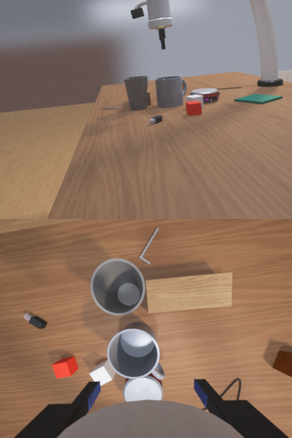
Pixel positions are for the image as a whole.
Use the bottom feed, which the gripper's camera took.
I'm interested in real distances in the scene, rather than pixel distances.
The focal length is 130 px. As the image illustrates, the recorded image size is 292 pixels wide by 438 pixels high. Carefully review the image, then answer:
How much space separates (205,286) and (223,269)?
0.075 meters

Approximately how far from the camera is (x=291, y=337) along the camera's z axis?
10.64 inches

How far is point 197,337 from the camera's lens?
0.902ft

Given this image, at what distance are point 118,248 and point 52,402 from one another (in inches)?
15.08

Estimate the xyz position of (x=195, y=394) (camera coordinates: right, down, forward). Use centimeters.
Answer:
(11.5, 15.4, 29.8)

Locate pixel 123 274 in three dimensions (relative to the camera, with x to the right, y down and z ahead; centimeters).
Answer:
(-3.7, -8.9, 21.1)

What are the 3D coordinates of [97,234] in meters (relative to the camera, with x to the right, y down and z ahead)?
(-0.094, -0.181, 0.245)

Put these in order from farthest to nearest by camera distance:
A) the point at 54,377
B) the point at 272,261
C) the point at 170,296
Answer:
1. the point at 54,377
2. the point at 272,261
3. the point at 170,296

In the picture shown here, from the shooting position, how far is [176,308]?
224 millimetres

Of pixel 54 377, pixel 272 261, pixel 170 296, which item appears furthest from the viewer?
pixel 54 377

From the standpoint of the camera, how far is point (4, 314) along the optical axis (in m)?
0.276

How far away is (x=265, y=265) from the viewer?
24.7cm

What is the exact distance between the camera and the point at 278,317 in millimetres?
264

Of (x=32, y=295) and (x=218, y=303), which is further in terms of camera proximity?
(x=32, y=295)

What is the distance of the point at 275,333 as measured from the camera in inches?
10.63

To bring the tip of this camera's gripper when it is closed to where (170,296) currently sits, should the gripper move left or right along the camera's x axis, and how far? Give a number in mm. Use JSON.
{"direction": "right", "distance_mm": 42}

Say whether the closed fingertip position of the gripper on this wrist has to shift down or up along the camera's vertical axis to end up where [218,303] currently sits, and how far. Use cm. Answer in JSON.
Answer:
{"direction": "up", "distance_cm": 9.2}

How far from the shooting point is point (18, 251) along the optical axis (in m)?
0.253

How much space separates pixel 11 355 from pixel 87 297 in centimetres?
23.1

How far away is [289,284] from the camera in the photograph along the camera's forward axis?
252 mm

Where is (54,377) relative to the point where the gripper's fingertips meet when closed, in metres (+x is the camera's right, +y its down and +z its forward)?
(-0.218, 0.068, 0.190)

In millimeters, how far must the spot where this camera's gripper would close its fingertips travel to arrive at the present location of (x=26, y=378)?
351

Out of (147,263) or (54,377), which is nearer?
(147,263)

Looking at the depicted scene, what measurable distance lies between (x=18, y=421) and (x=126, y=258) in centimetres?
47.7

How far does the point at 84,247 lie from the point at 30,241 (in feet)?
0.353

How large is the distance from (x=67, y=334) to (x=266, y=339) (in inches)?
17.08
